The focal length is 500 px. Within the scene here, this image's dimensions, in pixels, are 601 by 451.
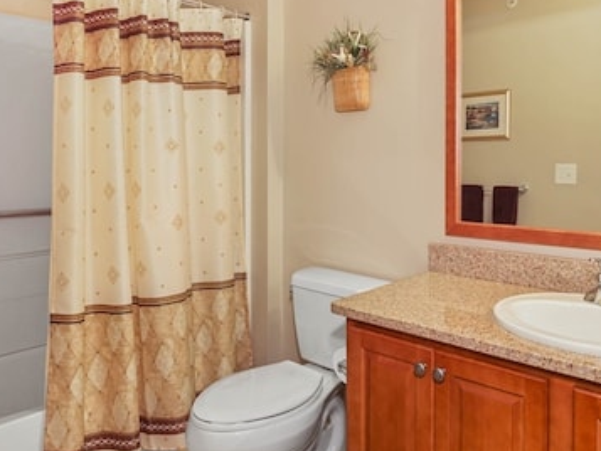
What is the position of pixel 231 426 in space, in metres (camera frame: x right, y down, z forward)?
(-0.19, 0.59, 1.56)

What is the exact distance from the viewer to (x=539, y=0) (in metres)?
1.46

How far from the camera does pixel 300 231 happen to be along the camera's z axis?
226 cm

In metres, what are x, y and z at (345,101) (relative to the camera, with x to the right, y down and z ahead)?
(0.19, -0.50, 1.94)

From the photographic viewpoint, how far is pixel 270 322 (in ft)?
7.66

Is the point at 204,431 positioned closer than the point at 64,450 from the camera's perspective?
Yes

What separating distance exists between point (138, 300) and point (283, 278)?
2.07 feet

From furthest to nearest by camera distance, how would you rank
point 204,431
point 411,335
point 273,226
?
1. point 273,226
2. point 204,431
3. point 411,335

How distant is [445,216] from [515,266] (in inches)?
12.0

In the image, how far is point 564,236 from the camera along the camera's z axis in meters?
1.44

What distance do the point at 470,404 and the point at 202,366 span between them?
132 cm

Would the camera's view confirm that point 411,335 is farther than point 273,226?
No

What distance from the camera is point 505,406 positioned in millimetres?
1098

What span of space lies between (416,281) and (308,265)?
0.68 m

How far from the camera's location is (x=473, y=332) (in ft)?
3.83

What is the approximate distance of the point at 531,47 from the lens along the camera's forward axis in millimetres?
1490

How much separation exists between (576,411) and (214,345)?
154 cm

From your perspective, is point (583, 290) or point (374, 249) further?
point (374, 249)

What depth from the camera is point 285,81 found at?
2250 mm

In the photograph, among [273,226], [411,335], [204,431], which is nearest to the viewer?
[411,335]

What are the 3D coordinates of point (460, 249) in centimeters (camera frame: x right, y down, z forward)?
(56, 8, 168)

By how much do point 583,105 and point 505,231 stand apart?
46cm

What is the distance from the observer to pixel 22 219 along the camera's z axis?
2.40 meters
